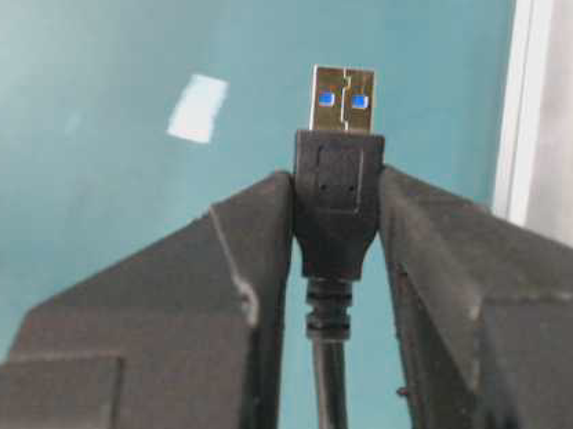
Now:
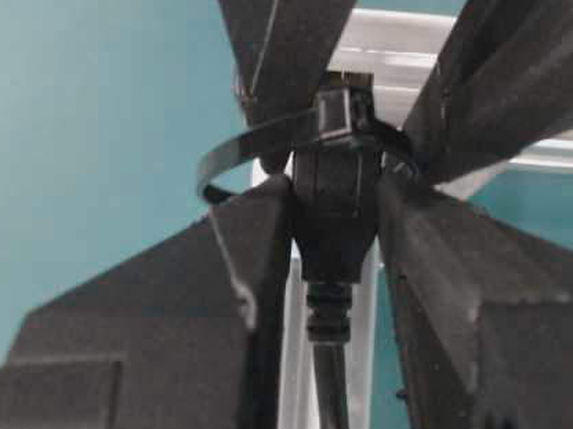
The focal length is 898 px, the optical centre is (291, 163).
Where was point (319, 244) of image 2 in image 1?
moved
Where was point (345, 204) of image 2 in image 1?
moved
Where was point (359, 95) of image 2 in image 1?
moved
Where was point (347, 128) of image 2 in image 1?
moved
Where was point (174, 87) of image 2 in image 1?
out of view
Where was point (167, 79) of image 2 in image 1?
out of view
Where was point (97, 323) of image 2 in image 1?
on the gripper
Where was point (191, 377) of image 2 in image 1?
on the gripper
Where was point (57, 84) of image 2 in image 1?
out of view
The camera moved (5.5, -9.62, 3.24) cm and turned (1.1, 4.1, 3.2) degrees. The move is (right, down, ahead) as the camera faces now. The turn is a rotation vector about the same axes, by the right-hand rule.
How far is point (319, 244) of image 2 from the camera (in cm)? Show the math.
Same point in image 1: it moved, so can't triangulate
Estimated depth ≈ 14.9 cm
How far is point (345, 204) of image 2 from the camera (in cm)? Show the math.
Same point in image 1: it moved, so can't triangulate
Estimated depth ≈ 14.9 cm
